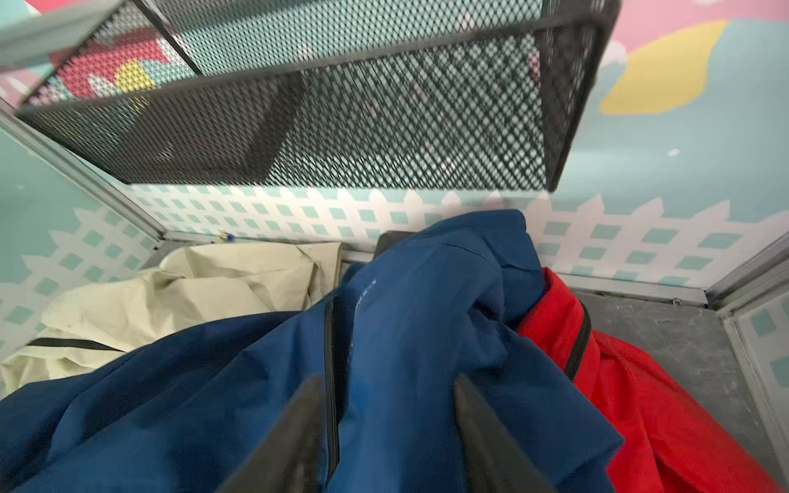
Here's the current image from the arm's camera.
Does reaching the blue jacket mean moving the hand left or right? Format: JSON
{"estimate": "left"}
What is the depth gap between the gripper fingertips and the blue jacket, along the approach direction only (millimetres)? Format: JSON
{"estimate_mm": 34}
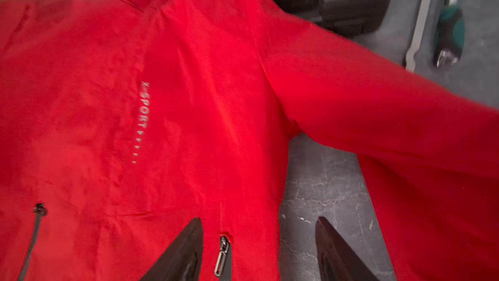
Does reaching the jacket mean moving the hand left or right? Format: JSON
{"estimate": "left"}
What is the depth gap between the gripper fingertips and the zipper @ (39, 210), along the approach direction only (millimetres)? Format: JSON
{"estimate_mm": 129}
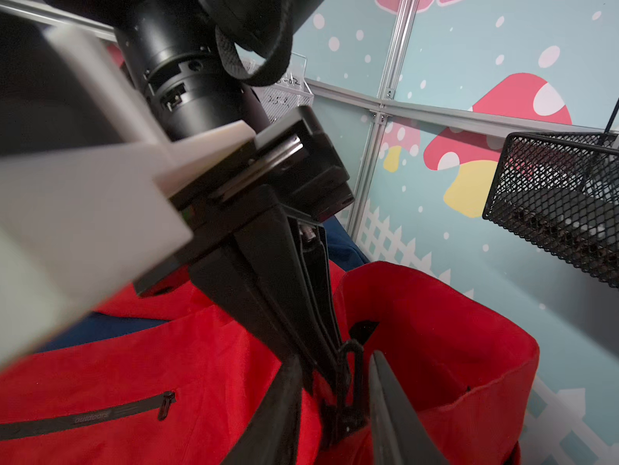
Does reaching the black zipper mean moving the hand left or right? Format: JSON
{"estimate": "left"}
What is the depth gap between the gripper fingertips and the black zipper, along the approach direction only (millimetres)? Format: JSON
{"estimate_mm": 89}
